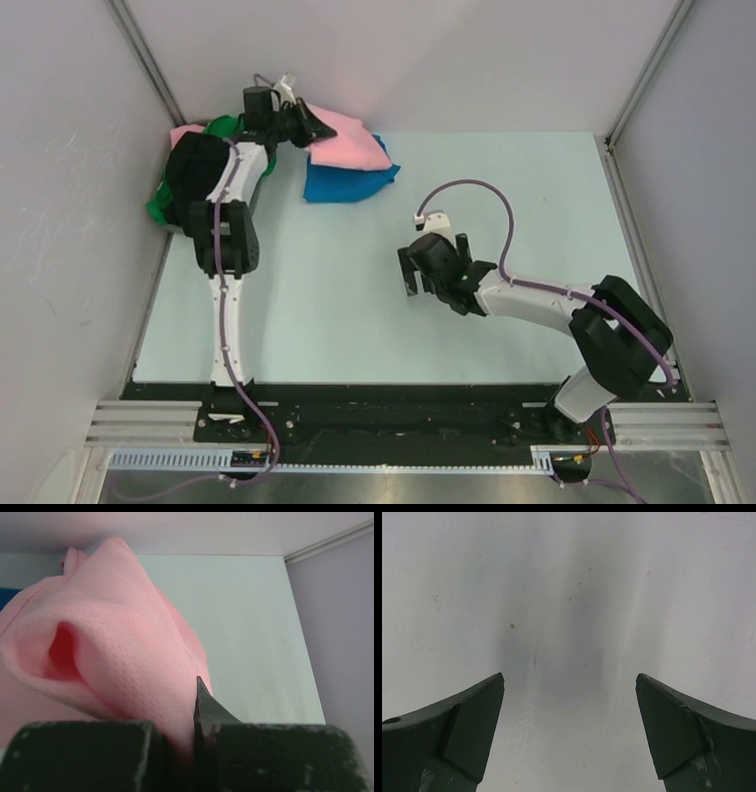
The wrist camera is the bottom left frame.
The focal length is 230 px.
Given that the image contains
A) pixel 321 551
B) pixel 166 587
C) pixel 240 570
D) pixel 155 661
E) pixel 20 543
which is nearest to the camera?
pixel 155 661

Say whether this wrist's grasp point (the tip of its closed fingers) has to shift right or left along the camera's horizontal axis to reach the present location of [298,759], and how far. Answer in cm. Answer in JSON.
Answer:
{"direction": "right", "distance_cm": 1.7}

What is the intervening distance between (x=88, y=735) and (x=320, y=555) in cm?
86.1

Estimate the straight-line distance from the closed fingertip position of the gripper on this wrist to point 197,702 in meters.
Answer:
0.052

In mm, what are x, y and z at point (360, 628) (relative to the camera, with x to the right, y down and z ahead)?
(535, -78, 705)

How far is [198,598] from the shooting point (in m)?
0.381

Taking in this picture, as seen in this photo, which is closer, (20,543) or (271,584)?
(20,543)

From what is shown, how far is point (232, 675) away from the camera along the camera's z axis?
422 millimetres

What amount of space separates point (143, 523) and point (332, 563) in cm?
69.4

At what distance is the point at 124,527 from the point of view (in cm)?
22.2

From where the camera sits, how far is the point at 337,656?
2.527ft

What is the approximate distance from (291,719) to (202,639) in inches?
15.01

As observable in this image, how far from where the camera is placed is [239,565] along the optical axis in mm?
498

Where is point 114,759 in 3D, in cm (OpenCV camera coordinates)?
(-1.0, 1.5, 3.1)

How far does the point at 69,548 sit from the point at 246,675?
0.362 m

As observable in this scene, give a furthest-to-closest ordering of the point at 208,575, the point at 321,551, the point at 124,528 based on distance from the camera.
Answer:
the point at 321,551 > the point at 208,575 > the point at 124,528

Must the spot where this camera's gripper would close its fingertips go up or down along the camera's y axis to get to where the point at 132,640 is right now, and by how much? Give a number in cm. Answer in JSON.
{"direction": "up", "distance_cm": 2.3}

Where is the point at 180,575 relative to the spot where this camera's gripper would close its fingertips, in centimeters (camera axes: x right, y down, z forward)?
(-1.2, -14.0, 20.7)

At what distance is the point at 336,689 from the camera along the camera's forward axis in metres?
0.804

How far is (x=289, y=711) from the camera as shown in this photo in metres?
0.590

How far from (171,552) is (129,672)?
0.311 metres

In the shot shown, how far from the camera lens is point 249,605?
0.505 metres

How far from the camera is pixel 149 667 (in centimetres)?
8.0

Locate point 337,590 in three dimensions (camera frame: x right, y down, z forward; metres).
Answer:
(0.468, -0.199, 0.710)

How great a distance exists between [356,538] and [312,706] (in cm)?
50.8

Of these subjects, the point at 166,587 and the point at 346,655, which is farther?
the point at 346,655
